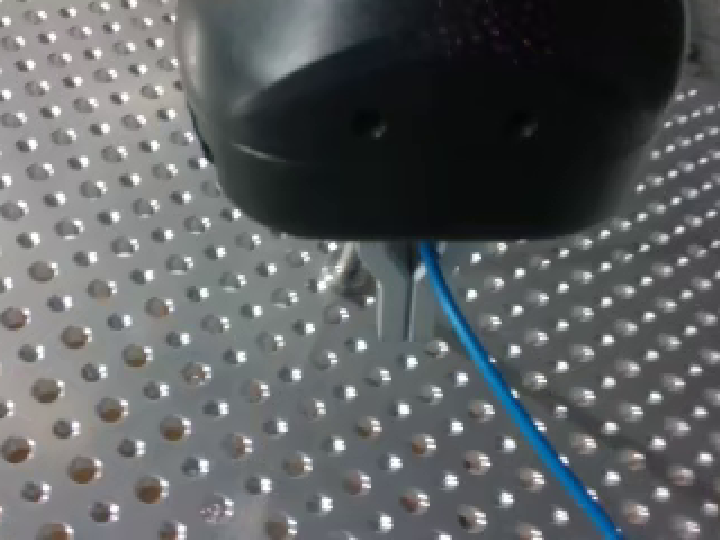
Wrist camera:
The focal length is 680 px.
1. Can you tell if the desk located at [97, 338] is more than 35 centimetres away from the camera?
No
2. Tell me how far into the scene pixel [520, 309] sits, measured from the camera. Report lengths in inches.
Around 11.1 inches.
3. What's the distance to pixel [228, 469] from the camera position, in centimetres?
Estimated at 21.3 centimetres.
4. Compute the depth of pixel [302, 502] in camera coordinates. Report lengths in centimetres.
About 21.3 centimetres.
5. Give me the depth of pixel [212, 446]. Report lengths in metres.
The camera is 0.216 metres from pixel [212, 446].
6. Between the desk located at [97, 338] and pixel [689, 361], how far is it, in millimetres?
Straight line: 235 millimetres.
